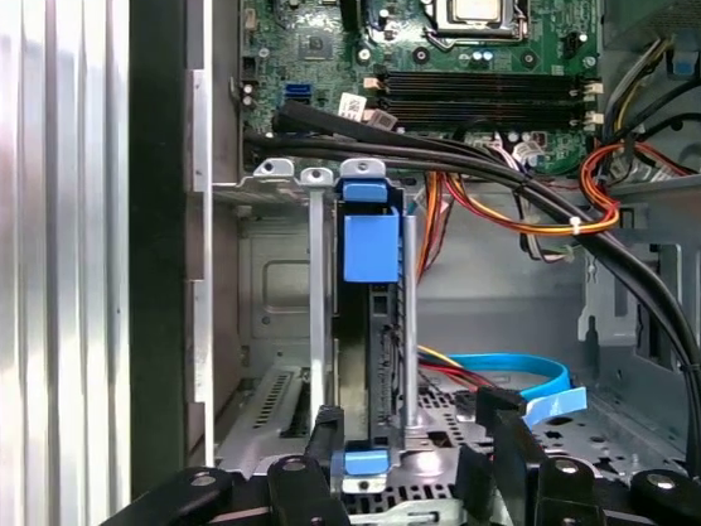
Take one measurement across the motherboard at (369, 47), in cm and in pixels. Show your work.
Real span ≈ 24.4 cm
Opposite edges: (241, 47), (596, 47)
Span in pixels = 596 - 241 = 355 px
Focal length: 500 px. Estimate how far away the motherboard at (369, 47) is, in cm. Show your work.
Depth = focal length · real span / span in pixels = 500 · 24.4 / 355 = 34.4 cm
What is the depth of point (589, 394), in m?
0.338
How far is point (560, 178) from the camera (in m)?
0.347
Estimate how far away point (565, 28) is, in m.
0.346
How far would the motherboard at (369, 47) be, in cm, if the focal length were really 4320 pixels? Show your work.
Depth = focal length · real span / span in pixels = 4320 · 24.4 / 355 = 296.9 cm
